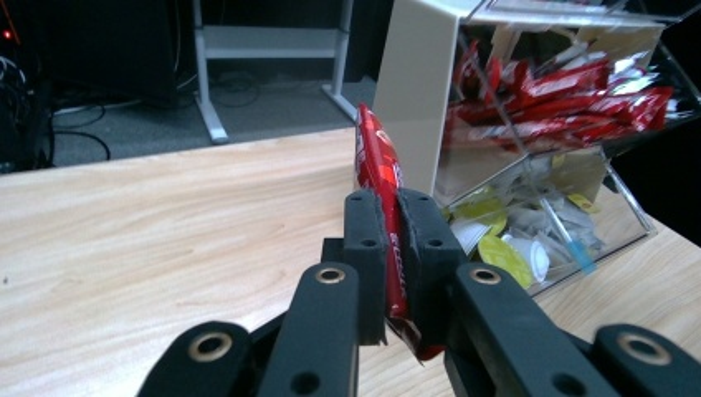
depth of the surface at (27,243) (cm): 33.1
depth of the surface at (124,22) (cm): 134.8
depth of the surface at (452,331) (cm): 7.8
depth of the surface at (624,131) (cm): 22.7
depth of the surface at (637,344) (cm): 5.6
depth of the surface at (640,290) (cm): 41.9
